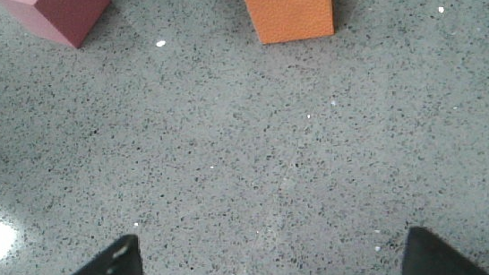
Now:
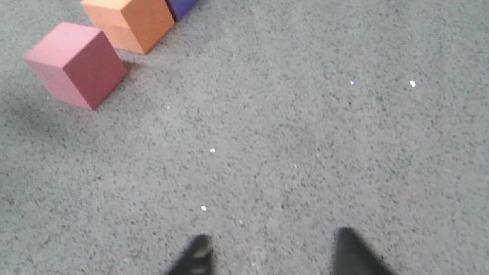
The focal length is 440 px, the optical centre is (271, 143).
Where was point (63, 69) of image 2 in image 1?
[35, 5]
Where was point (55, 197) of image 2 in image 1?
[51, 155]
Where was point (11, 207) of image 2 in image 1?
[6, 166]
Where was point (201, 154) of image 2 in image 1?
[203, 103]
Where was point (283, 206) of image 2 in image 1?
[298, 164]
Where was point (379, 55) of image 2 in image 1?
out of view
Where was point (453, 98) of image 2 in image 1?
out of view
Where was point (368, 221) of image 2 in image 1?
[392, 181]
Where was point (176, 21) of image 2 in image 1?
out of view
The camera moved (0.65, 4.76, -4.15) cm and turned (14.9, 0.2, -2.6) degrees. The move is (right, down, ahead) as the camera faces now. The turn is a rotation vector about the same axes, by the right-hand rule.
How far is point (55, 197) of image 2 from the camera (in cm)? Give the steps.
Match in image 1: (51, 155)
Lens distortion: small
Without the rotation = (51, 155) rotated by (-14.9, -0.2, 2.6) degrees = (37, 262)
Parallax in y = 262 - 197 = 65 px
Pixels from centre = 262 - 143 = 119 px
Depth = (focal length × move down - pixels from centre × move ahead) / parallax = (440 × 4.76 - 119 × (-4.15)) / 65 = (2094.4 - (-493.85)) / 65 = 2588.25 / 65 = 39.8 cm
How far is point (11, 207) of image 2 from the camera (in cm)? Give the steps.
Match in image 1: (6, 166)
Lens distortion: small
Without the rotation = (6, 166) rotated by (-14.9, -0.2, 2.6) degrees = (-12, 272)
Parallax in y = 272 - 207 = 65 px
Pixels from centre = 272 - 143 = 129 px
Depth = (focal length × move down - pixels from centre × move ahead) / parallax = (440 × 4.76 - 129 × (-4.15)) / 65 = (2094.4 - (-535.35)) / 65 = 2629.75 / 65 = 40.5 cm
